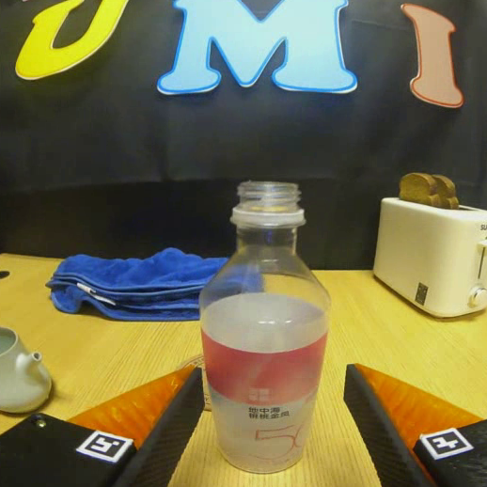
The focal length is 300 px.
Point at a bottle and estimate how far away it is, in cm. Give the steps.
Pixel: (265, 299)
Edge pixels: (201, 327), (328, 327)
Span in pixels = 328 - 201 = 127 px
Actual span: about 4.9 cm
Distance = focal length * actual span / span in pixels = 300 * 4.9 / 127 = 11.6 cm
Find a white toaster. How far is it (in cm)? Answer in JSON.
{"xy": [436, 243], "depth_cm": 33.3}
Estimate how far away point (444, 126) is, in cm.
47.6
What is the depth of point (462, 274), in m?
0.314
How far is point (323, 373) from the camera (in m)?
0.250
